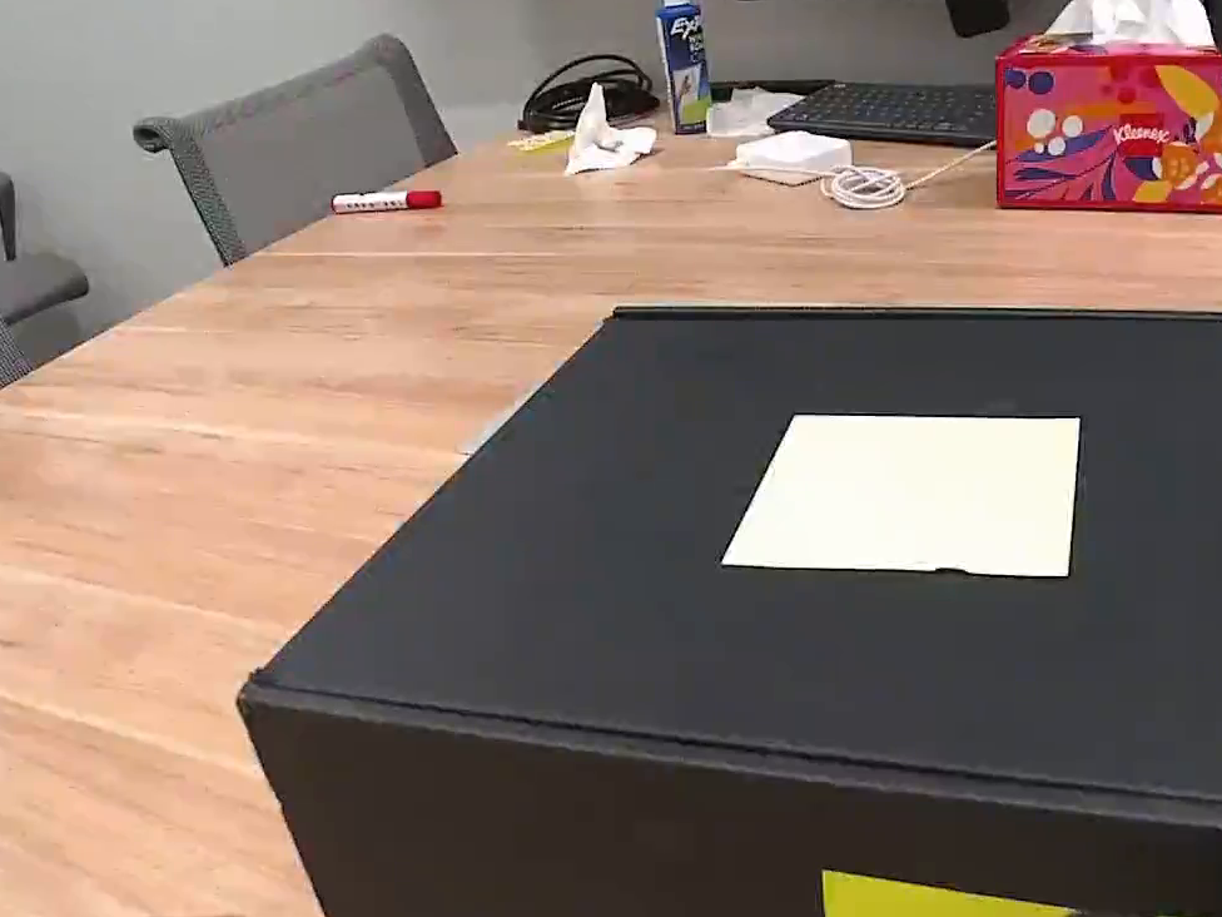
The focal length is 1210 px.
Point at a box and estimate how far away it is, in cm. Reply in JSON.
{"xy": [1103, 124], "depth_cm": 90.5}
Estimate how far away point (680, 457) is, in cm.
32.4
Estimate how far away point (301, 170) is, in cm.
131.2
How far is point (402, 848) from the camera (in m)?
0.266
